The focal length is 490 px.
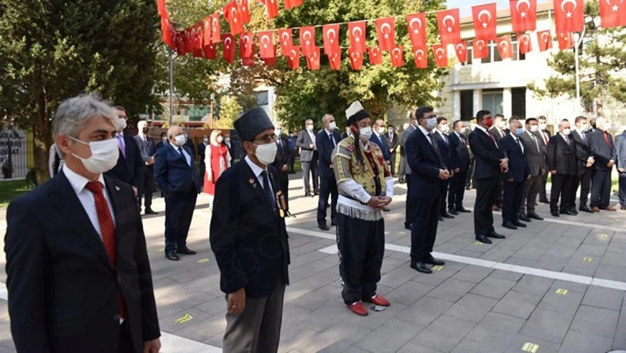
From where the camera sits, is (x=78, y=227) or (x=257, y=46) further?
(x=257, y=46)

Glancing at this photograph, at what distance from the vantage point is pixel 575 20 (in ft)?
30.9

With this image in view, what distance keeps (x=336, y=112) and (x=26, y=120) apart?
15469mm

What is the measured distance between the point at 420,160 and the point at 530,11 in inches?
218

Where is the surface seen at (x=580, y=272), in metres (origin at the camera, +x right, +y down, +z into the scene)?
(3.35, 1.20, 6.11)

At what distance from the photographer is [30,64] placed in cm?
1191

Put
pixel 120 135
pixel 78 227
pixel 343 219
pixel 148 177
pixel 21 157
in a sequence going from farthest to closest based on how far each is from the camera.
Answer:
1. pixel 21 157
2. pixel 148 177
3. pixel 120 135
4. pixel 343 219
5. pixel 78 227

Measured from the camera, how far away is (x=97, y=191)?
2115mm

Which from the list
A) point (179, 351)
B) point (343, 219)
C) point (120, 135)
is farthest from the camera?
point (120, 135)

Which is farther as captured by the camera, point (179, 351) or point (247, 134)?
point (179, 351)

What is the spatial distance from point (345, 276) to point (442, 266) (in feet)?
6.81

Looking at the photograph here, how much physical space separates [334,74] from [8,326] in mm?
21065

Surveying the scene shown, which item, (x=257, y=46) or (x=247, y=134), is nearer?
(x=247, y=134)

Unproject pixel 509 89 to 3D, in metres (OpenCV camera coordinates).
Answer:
(13.20, -5.83, 32.72)

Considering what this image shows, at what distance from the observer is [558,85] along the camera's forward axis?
82.3 ft

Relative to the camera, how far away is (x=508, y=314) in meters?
4.64

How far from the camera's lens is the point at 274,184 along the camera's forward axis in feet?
10.8

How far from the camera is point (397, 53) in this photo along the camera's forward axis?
46.1 ft

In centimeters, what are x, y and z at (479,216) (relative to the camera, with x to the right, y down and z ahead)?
(263, 63, 769)

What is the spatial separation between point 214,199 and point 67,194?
1.04 meters

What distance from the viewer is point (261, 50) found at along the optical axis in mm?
12633

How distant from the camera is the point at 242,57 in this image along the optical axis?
45.9 feet

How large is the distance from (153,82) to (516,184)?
11288 millimetres
